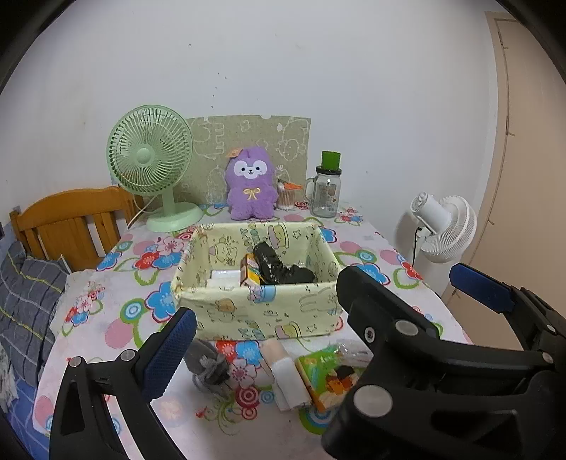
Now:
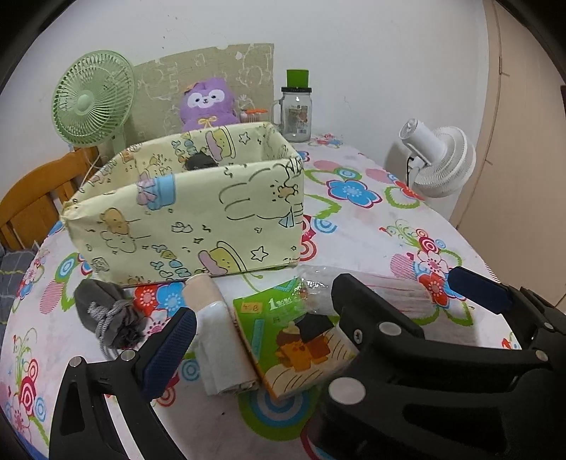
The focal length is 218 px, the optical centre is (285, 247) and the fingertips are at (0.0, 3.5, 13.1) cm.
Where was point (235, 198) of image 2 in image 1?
[308, 301]
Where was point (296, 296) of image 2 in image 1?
[335, 355]
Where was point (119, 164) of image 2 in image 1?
[197, 240]
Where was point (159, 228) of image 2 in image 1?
[255, 312]
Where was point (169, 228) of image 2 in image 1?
[262, 312]
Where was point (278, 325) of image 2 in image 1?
[326, 371]
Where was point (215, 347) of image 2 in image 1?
[287, 383]
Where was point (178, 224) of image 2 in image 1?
[269, 311]
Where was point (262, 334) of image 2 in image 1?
[317, 376]
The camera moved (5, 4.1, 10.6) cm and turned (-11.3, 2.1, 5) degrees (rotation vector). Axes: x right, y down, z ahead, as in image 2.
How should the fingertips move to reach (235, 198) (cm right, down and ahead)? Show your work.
Match in image 1: (308, 301)
Lens distortion: small
Without the rotation = (308, 301) rotated by (11.3, -2.1, -5) degrees = (302, 255)
Parallax in x = 302 - 235 = 67 px
Pixels from centre = 302 - 285 = 17 px
Depth = (focal length * move right - pixels from centre * move ahead) / parallax = (218 * 5 - 17 * 10.6) / 67 = (1090 - 180.2) / 67 = 909.8 / 67 = 13.6 cm
Right of the camera: about -3.2 cm
Down from the camera: about -3.2 cm
From the fingertips = (right, down, depth) - fingertips = (-3.2, -3.2, 13.6) - (0.0, 3.5, 13.1) = (-3.2, -6.7, 0.5) cm
Would the fingertips close on that exact spot? no
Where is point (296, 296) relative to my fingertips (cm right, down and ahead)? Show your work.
Match in image 1: (335, 355)
Lens distortion: too large to triangulate
Estimated depth: about 14.2 cm
Right of the camera = (x - centre x) * depth / focal length = (296 - 285) * 14.2 / 218 = 0.7 cm
Down from the camera = (y - centre y) * depth / focal length = (296 - 247) * 14.2 / 218 = 3.2 cm
From the fingertips = (right, down, depth) - fingertips = (0.7, 3.2, 14.2) - (0.0, 3.5, 13.1) = (0.7, -0.3, 1.1) cm
Would the fingertips close on that exact spot? maybe
